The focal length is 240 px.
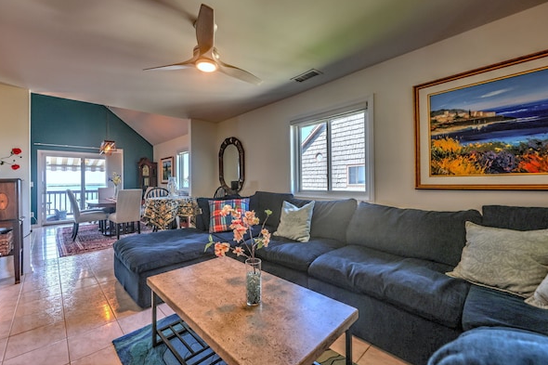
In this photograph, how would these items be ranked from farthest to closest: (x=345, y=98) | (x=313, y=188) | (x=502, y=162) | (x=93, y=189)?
(x=93, y=189) → (x=313, y=188) → (x=345, y=98) → (x=502, y=162)

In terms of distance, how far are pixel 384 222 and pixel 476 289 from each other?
2.77 ft

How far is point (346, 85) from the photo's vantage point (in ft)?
9.65

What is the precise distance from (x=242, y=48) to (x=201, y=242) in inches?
79.9

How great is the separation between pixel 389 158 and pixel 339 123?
2.70ft

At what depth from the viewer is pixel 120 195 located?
4358 mm

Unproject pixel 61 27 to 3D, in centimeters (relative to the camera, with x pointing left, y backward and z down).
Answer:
(168, -184, -123)

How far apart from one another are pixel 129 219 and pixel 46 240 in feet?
5.97

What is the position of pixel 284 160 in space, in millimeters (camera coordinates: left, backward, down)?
(-162, -3757, -354)

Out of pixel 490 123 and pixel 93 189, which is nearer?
pixel 490 123

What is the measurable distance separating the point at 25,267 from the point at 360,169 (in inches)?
172

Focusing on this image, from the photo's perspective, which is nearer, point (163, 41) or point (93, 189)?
point (163, 41)

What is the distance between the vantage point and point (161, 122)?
6.33 metres

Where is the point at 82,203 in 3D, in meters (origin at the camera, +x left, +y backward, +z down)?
(5.73, -7.05, 0.63)

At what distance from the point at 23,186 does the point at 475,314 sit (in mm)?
4670

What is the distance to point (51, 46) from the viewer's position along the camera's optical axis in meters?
2.10

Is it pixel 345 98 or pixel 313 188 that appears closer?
pixel 345 98

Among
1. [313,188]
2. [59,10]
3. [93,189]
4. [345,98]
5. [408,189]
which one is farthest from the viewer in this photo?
[93,189]

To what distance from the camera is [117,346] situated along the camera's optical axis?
1703 mm

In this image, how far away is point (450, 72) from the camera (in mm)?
2199

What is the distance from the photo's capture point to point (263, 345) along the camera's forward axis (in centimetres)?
103

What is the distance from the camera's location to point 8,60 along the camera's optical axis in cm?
232

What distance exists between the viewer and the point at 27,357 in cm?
159
